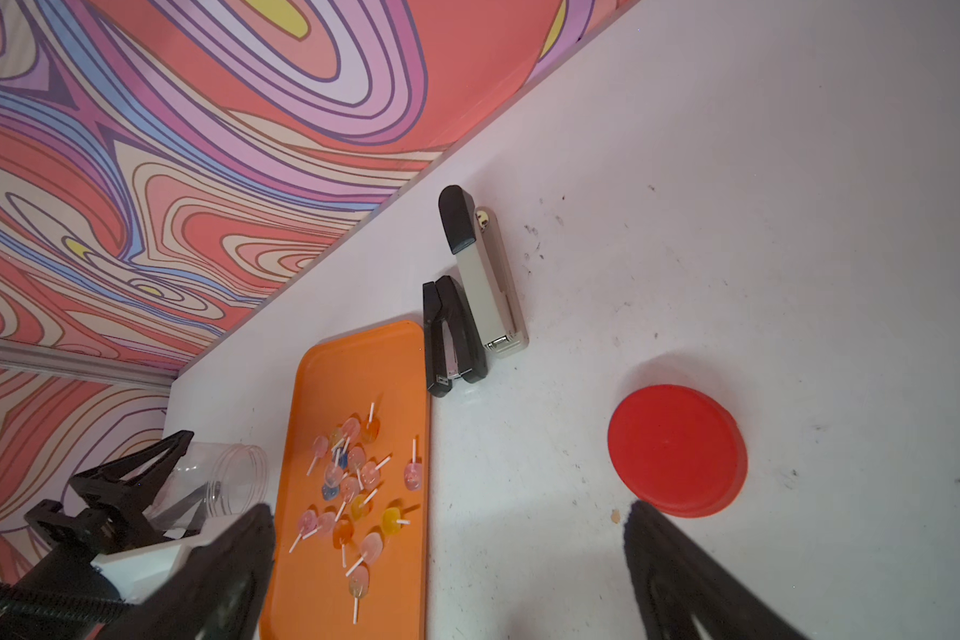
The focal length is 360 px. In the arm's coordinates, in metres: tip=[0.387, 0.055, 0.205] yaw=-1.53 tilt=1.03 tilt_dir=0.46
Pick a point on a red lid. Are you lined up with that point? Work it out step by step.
Red lid: pixel (677, 450)
Going straight down, the gripper lands at: (621, 509)
Offset right in the image ≈ 0.042 m
Offset up in the image ≈ 0.030 m
Image right, in the arm's axes = (cos(yaw), sin(yaw)) = (cos(-1.53), sin(-1.53)) = (0.041, -0.999)
Image up, in the arm's axes = (-sin(yaw), cos(yaw)) = (0.999, 0.041)
Move = offset right × image right + offset up × image up = 0.042 × (0.041, -0.999) + 0.030 × (0.999, 0.041) = (0.032, -0.041) m
New position = tip + move = (0.387, 0.055) + (0.032, -0.041) = (0.419, 0.014) m
Length of the move = √(0.032² + (-0.041)²) = 0.052 m
Lined up (within 0.02 m)? 0.052 ≥ 0.02, so no
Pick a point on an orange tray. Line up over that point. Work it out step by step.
Orange tray: pixel (360, 369)
Going straight down, the gripper lands at: (621, 509)
Offset right in the image ≈ -0.268 m
Offset up in the image ≈ 0.135 m
Image right, in the arm's axes = (cos(yaw), sin(yaw)) = (cos(-1.53), sin(-1.53)) = (0.041, -0.999)
Image up, in the arm's axes = (-sin(yaw), cos(yaw)) = (0.999, 0.041)
Move = offset right × image right + offset up × image up = -0.268 × (0.041, -0.999) + 0.135 × (0.999, 0.041) = (0.124, 0.273) m
New position = tip + move = (0.387, 0.055) + (0.124, 0.273) = (0.511, 0.328) m
Length of the move = √(0.124² + 0.273²) = 0.300 m
Lined up already (within 0.02 m)? 0.300 ≥ 0.02, so no
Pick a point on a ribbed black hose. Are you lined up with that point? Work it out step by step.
Ribbed black hose: pixel (26, 603)
Going straight down, the gripper lands at: (621, 509)
Offset right in the image ≈ -0.332 m
Offset up in the image ≈ -0.054 m
Image right, in the arm's axes = (cos(yaw), sin(yaw)) = (cos(-1.53), sin(-1.53)) = (0.041, -0.999)
Image up, in the arm's axes = (-sin(yaw), cos(yaw)) = (0.999, 0.041)
Move = offset right × image right + offset up × image up = -0.332 × (0.041, -0.999) + (-0.054) × (0.999, 0.041) = (-0.068, 0.329) m
New position = tip + move = (0.387, 0.055) + (-0.068, 0.329) = (0.319, 0.384) m
Length of the move = √((-0.068)² + 0.329²) = 0.336 m
Lined up (within 0.02 m)? 0.336 ≥ 0.02, so no
